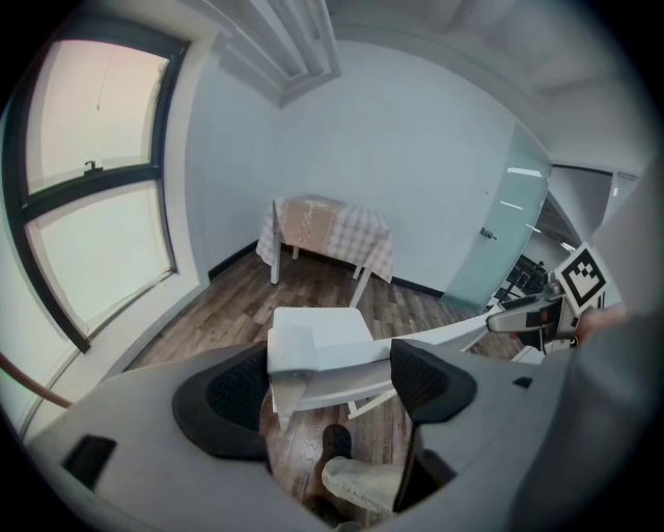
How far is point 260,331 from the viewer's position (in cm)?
92.3

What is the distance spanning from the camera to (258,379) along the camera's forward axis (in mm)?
66

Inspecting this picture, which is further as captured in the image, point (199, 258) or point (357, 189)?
point (357, 189)

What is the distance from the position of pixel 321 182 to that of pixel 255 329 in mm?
1412

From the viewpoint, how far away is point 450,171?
119.3cm

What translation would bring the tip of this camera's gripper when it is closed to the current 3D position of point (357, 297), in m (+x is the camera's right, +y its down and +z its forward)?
(0.177, 0.197, 1.126)

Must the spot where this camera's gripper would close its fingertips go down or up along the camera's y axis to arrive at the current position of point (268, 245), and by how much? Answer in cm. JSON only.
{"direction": "up", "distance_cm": 20.3}

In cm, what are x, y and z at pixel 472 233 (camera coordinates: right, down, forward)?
(156.5, -37.8, 141.9)

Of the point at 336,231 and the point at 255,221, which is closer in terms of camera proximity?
the point at 336,231

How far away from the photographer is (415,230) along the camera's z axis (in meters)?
1.525

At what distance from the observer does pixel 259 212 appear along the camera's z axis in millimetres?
1579

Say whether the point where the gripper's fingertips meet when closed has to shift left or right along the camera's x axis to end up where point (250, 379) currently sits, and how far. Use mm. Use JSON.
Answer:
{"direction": "left", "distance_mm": 47}

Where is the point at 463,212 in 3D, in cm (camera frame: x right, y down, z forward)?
(137.2, -57.7, 134.6)

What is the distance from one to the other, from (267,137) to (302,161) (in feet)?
1.376

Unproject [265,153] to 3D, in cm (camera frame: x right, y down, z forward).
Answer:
(-67.2, -110.1, 125.6)

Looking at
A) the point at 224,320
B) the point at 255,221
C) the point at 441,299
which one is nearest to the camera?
the point at 224,320

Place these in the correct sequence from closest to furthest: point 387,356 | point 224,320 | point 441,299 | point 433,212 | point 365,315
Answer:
point 387,356
point 224,320
point 365,315
point 433,212
point 441,299

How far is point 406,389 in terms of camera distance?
6.9 centimetres

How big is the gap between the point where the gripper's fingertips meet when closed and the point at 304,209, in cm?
95.8

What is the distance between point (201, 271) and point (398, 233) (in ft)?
5.977

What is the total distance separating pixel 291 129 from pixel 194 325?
186.0 cm

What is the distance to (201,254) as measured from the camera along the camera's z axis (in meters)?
0.937

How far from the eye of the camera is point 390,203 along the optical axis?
4.742 feet

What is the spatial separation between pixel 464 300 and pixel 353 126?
238.8 centimetres

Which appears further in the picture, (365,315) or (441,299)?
(441,299)

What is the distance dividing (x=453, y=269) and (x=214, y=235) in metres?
2.494

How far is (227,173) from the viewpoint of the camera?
0.942 metres
